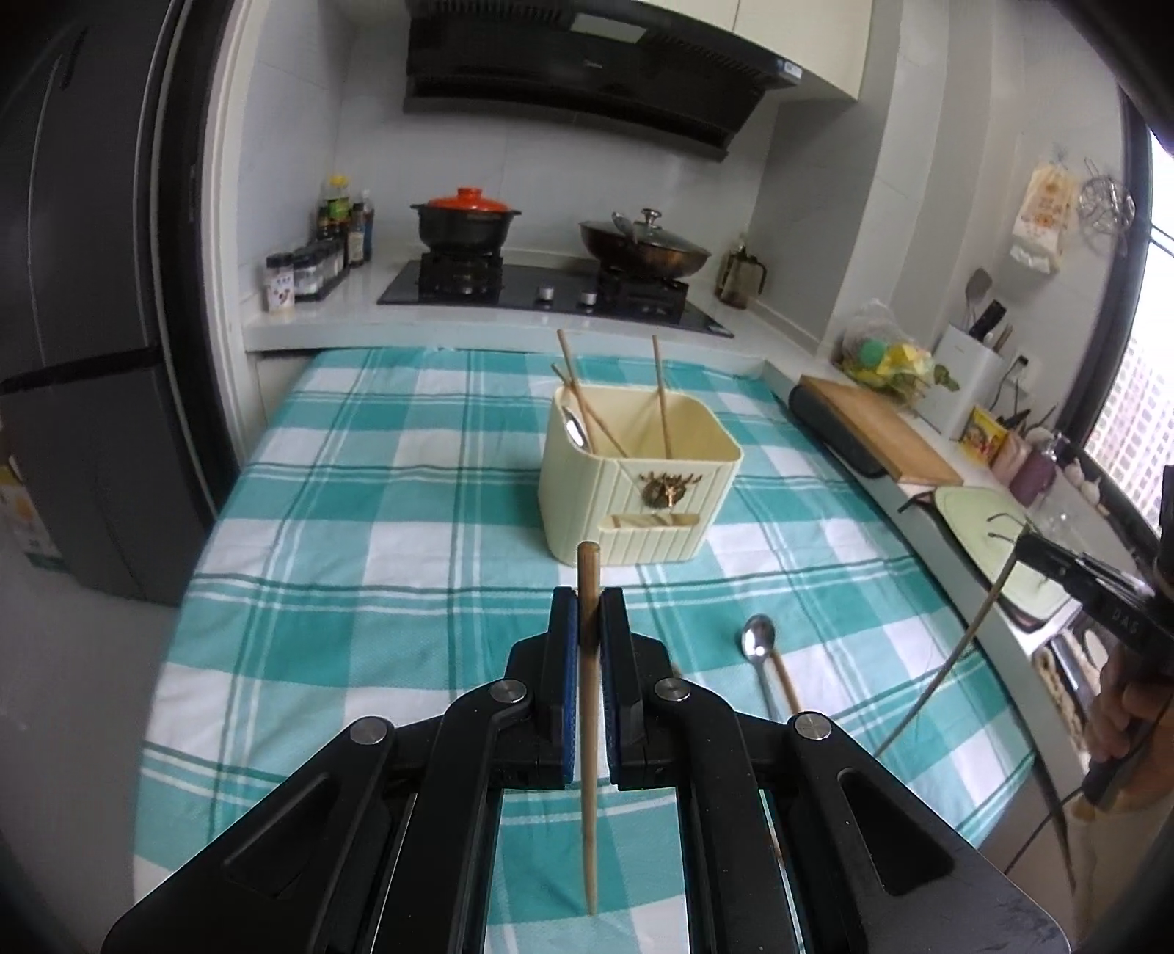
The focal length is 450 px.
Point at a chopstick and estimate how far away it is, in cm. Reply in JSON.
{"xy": [662, 398], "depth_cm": 45.2}
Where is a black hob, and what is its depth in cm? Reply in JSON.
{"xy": [486, 282], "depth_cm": 87.5}
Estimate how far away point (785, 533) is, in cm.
50.4
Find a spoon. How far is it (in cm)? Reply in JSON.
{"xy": [756, 641], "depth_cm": 35.6}
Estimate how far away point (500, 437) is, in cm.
55.3
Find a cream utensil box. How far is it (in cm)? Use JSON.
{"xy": [646, 508], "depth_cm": 37.8}
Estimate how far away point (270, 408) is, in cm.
70.7
